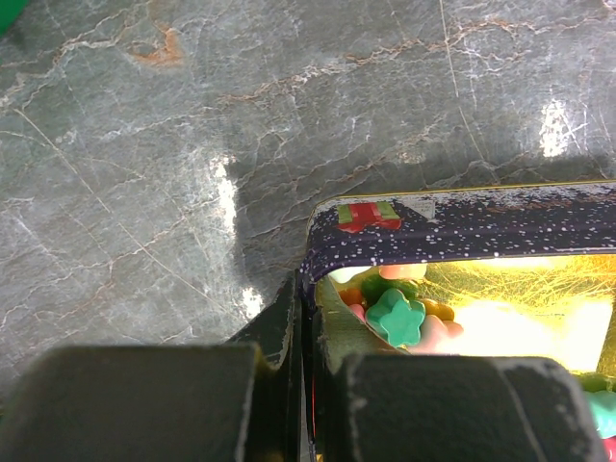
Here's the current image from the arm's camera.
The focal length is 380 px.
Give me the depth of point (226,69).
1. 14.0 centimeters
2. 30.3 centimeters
1
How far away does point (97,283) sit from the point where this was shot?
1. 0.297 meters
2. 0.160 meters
2
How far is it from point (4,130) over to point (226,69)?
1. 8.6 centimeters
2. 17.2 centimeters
1
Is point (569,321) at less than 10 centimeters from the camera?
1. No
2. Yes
1
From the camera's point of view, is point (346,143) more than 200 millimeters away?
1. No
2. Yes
1
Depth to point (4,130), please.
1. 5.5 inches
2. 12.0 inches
1
